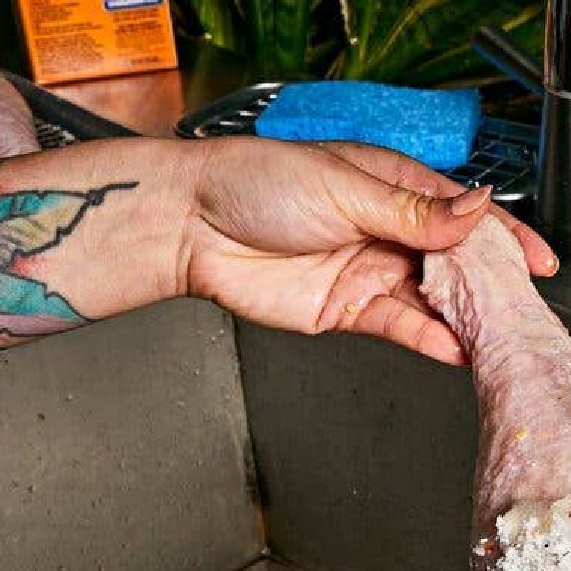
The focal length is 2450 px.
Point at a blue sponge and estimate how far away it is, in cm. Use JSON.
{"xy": [378, 118], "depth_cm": 128.4}
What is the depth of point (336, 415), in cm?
132.4
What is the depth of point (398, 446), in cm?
129.6
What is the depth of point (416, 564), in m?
1.34
